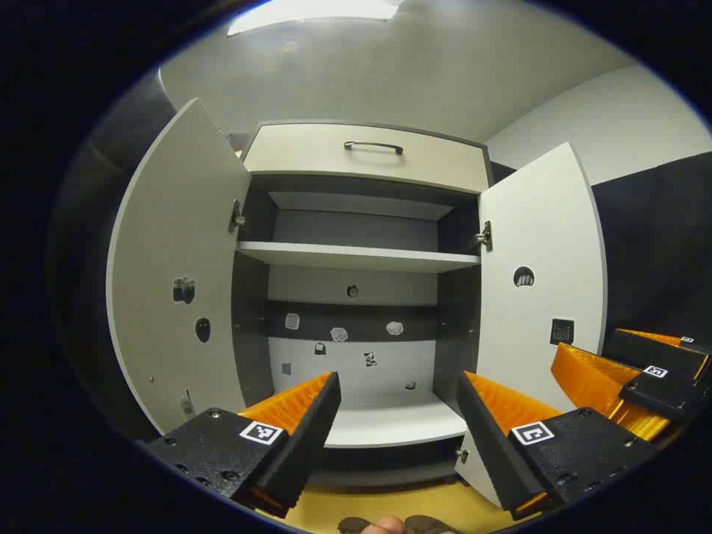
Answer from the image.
Input: Identify the one closer to the camera: the spot at pixel (367, 202) or the back panel at (341, 334). Reply in plain English.
Output: The spot at pixel (367, 202) is nearer.
Input: What depth would a depth sensor at the camera report for the shoe cabinet at (360, 256), in cm? No need to be exact. Reply in plain English.
Output: Depth: 49cm.
Input: If I'm looking through this camera, how far away is the dark handle at (399, 150), in cm? No need to be exact. Reply in plain English.
Output: It's 46cm away.
Input: Pick the nearer of the spot at pixel (538, 334) and the spot at pixel (245, 260). Reply in plain English.
Output: The spot at pixel (538, 334) is closer to the camera.
